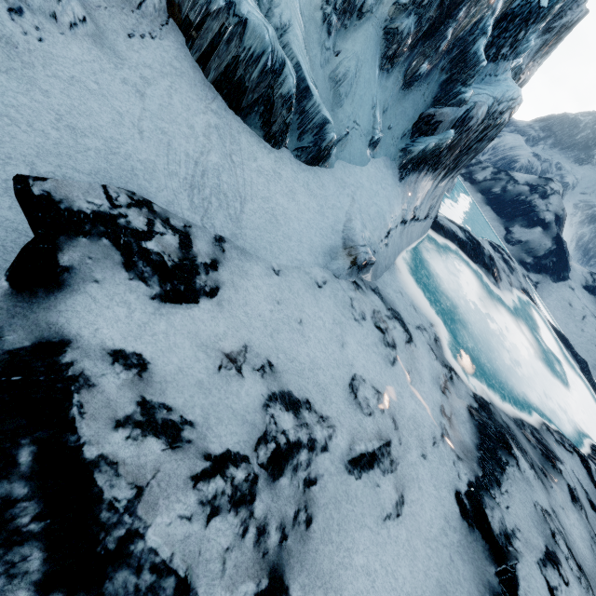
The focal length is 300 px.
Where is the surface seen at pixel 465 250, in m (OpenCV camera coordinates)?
(10.65, -3.00, 18.98)

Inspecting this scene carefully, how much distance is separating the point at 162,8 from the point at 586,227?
79080mm

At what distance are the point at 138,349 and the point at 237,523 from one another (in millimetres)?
2402

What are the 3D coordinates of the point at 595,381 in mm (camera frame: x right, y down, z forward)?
(25476, 7136, 25516)

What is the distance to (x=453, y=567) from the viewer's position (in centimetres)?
551

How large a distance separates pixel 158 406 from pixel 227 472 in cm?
116

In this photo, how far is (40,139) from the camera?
12.7ft

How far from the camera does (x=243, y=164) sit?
6254 millimetres

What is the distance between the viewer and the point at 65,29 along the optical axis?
4312 millimetres

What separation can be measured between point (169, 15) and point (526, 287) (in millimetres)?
29937

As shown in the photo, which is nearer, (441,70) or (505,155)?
(441,70)

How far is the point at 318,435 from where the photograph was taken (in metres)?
4.95

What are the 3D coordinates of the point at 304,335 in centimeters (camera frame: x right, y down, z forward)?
(12, 76, 602)

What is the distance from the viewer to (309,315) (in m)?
6.41

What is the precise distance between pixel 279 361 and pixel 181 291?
6.69ft

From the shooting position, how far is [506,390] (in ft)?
42.4

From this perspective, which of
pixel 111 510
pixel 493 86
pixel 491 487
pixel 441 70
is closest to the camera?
pixel 111 510

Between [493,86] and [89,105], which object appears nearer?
[89,105]

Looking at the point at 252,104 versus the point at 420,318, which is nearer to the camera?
the point at 252,104

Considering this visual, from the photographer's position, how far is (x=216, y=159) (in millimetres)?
5781

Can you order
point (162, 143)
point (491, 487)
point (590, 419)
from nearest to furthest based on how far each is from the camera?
point (162, 143)
point (491, 487)
point (590, 419)

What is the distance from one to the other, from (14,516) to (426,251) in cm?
1619

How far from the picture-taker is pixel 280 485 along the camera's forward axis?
4074 mm
